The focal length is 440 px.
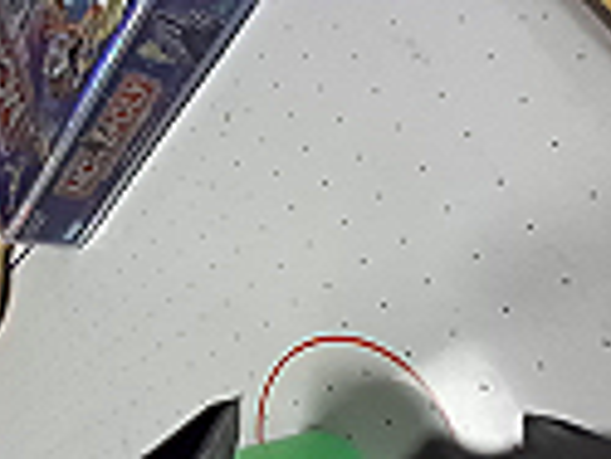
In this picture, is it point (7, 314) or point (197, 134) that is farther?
point (7, 314)

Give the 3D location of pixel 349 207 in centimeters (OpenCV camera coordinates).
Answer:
(2.4, -1.2, 24.0)

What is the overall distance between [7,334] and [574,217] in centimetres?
56.6

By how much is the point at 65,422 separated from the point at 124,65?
324 millimetres

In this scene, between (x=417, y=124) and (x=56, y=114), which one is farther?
(x=56, y=114)

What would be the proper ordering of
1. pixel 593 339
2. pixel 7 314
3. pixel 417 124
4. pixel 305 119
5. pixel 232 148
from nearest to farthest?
pixel 593 339 → pixel 417 124 → pixel 305 119 → pixel 232 148 → pixel 7 314

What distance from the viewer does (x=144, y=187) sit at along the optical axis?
359mm

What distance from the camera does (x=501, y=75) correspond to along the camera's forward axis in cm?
19.6

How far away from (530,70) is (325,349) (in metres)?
0.169

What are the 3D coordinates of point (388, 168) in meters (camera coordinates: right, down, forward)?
(0.043, -0.032, 0.227)

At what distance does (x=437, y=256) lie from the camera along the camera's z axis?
0.208 metres

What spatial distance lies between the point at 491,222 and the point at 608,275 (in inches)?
1.89

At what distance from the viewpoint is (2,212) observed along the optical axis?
367mm

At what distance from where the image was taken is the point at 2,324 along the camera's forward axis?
0.513 metres

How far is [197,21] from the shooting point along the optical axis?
28.7 centimetres

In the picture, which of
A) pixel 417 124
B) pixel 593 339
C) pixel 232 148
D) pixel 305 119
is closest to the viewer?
pixel 593 339

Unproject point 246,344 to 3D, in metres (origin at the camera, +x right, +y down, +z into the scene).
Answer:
(-0.037, 0.073, 0.279)

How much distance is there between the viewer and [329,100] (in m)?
0.253

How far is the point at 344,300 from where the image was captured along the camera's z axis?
0.238 meters

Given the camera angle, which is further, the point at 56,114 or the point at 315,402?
the point at 56,114

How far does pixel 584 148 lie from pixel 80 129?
0.994 feet

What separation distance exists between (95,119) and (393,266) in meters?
0.230

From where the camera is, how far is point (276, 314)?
26.6cm
